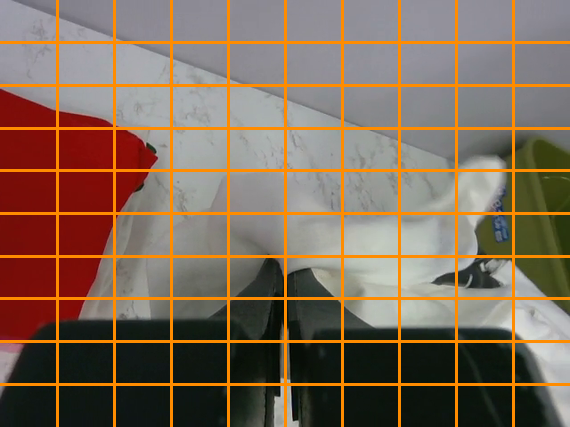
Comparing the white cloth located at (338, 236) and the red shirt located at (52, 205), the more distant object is the red shirt.
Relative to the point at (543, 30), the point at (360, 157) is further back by 18.8 centimetres.
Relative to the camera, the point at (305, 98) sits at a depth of 66.3 centimetres.
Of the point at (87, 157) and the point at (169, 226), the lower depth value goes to the point at (87, 157).
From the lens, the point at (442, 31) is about 51.7 centimetres away.
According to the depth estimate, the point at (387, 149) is 73.6 centimetres from the camera.
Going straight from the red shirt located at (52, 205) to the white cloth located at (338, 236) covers 24.9 centimetres.
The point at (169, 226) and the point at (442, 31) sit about 49.2 centimetres from each other.
